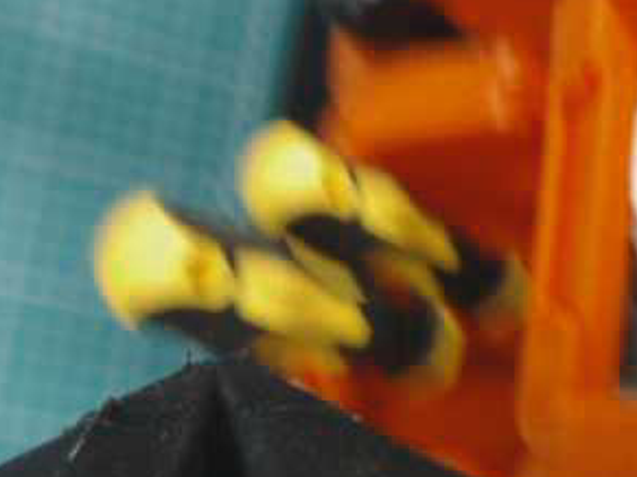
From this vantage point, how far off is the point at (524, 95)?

329 mm

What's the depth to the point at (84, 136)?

487 mm

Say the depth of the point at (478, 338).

354 mm

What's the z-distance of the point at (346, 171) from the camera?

324 mm

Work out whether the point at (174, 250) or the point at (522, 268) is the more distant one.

the point at (522, 268)

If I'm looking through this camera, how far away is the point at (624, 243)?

268 mm

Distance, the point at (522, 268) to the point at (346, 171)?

57 mm

